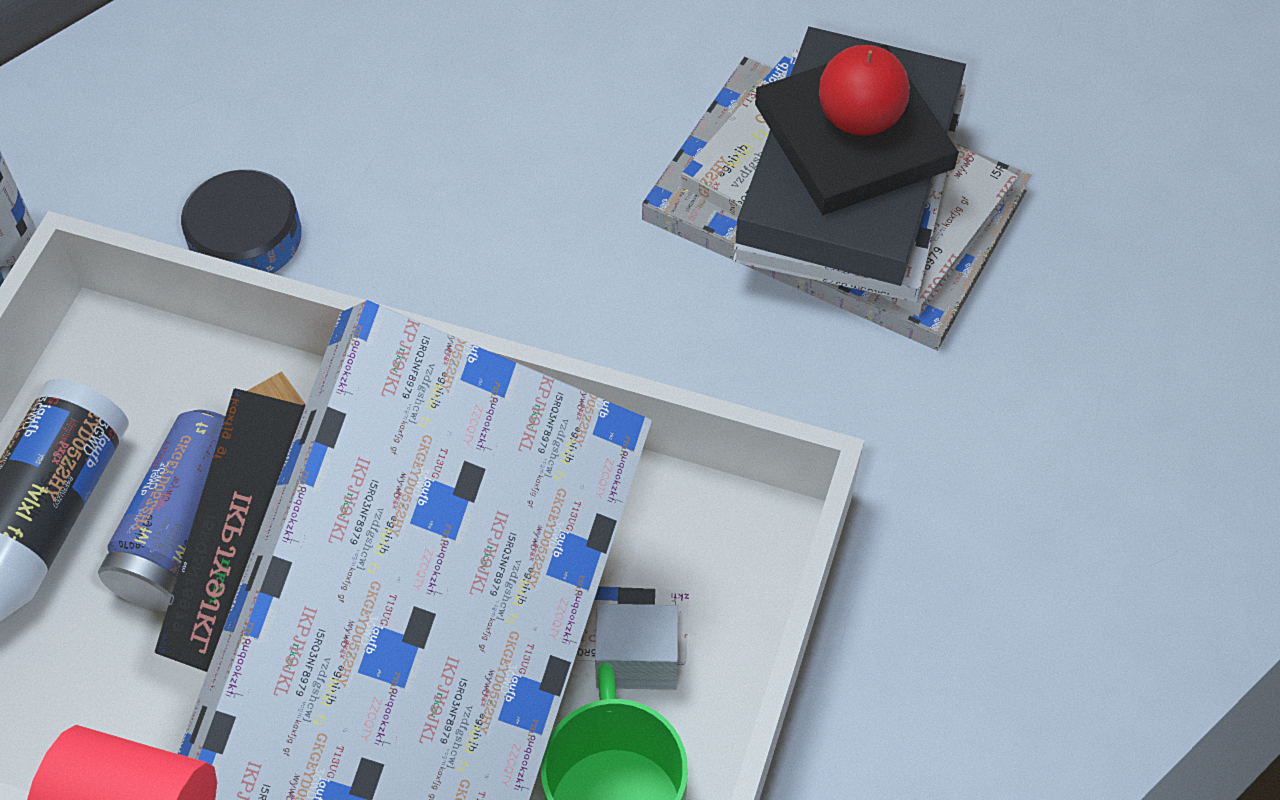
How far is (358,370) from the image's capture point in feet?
3.270

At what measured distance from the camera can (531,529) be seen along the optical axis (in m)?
1.032

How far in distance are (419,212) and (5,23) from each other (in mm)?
407

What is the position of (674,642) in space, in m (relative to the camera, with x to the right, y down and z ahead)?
(0.022, 0.153, 1.136)

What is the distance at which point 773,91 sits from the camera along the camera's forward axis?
4.280 ft

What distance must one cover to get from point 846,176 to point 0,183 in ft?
1.975

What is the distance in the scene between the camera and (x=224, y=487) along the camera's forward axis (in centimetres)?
108.4

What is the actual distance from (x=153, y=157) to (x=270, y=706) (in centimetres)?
59.5

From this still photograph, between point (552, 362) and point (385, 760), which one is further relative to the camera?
point (552, 362)

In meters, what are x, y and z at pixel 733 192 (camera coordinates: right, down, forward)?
(0.070, -0.155, 1.341)

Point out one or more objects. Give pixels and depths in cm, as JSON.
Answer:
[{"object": "can", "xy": [243, 220], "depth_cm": 132.9}, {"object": "box", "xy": [846, 156], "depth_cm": 127.3}]

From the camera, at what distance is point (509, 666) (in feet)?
3.345

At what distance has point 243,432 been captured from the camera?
1087 mm

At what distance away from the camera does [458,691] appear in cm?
100.6

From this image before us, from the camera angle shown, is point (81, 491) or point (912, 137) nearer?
point (81, 491)

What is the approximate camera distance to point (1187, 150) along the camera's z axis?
4.628ft

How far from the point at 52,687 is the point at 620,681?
1.212 ft

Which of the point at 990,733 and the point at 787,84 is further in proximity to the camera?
the point at 787,84
